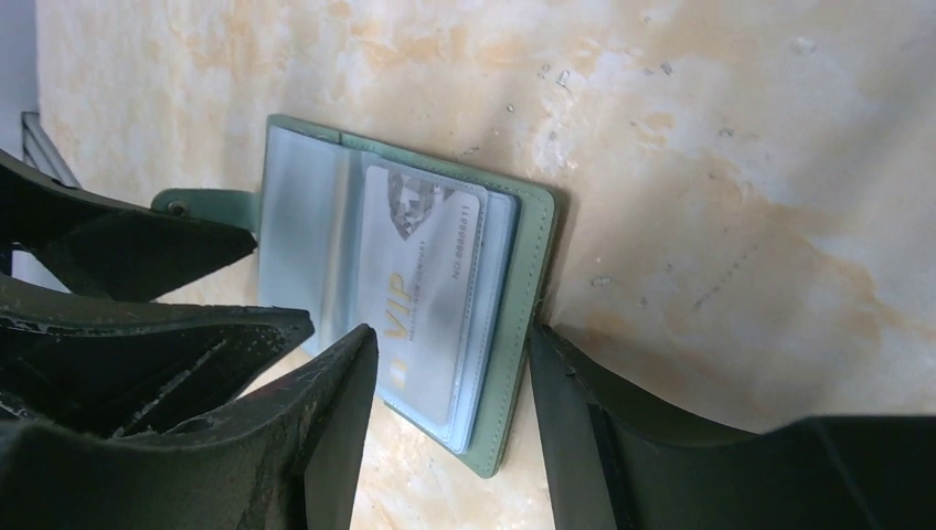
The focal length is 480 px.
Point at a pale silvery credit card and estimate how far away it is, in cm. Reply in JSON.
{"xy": [421, 214], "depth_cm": 16.4}
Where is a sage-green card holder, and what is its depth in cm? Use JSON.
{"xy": [304, 223], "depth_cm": 21.3}
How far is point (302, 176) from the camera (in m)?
0.208
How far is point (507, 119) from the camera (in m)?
0.149
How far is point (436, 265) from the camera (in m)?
0.163
